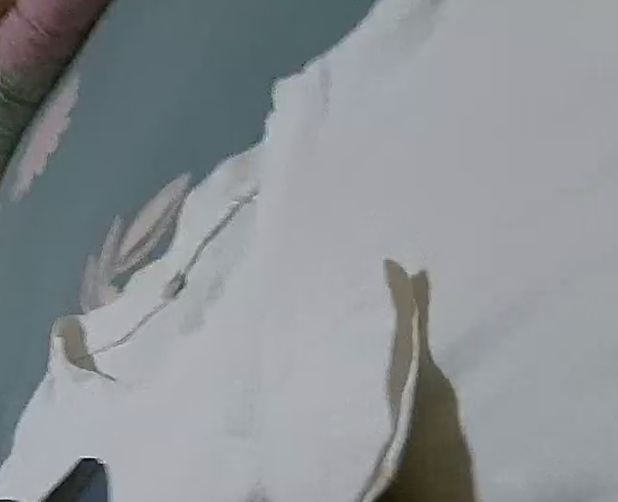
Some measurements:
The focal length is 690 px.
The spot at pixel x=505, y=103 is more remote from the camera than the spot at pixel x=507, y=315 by 21 millimeters.
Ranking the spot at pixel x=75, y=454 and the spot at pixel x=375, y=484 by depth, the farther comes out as the spot at pixel x=75, y=454.
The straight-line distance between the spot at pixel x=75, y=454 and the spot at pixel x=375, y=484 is 184 millimeters.
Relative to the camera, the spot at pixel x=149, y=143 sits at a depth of 349 millimeters.
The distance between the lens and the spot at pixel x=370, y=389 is 140 millimeters.
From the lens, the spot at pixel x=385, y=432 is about 129 millimeters away.
